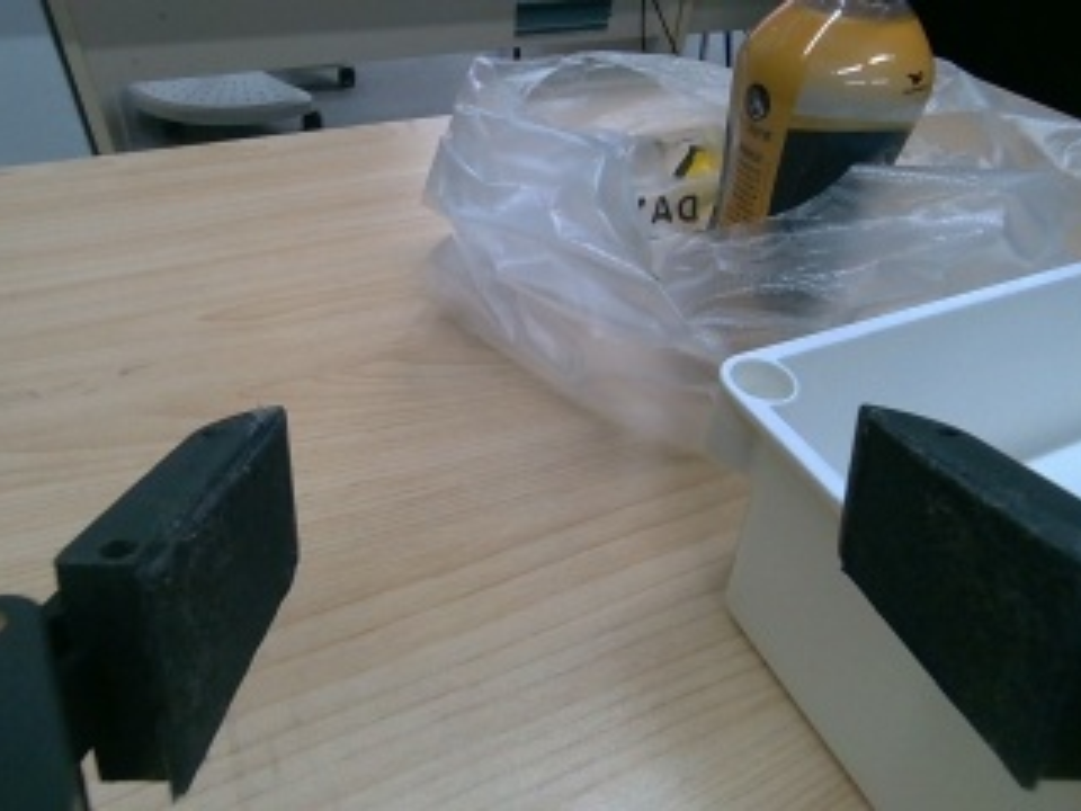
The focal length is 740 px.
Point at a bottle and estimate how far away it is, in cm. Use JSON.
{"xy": [832, 76], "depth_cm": 21.0}
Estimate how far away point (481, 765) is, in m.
0.187
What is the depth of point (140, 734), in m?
0.067
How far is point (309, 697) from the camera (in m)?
0.198
